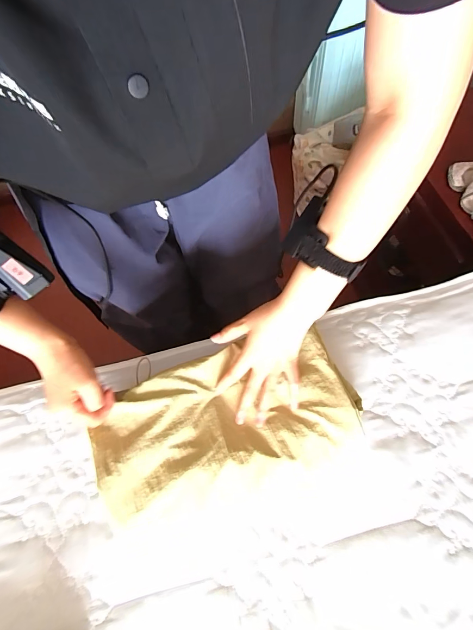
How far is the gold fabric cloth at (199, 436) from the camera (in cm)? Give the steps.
Endpoints: (95, 479), (346, 386)
Physical size ≈ 33.7 cm
Size in the image = √((346 - 95)² + (479 - 386)²) = 268 px
Focal length ≈ 330 px
Distance = focal length · physical size / size in the image = 330 · 33.7 / 268 = 41.5 cm
